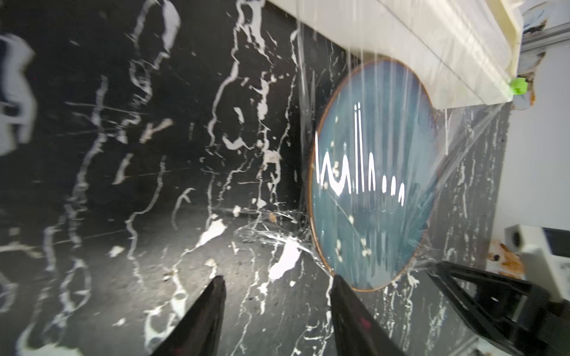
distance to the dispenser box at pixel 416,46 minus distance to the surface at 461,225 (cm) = -22.1
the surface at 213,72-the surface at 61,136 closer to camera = surface at 61,136
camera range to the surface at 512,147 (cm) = 51.1
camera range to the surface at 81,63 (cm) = 10.3
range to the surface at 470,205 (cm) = 40.9
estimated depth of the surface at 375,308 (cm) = 26.2
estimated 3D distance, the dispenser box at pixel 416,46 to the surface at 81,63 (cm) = 23.6
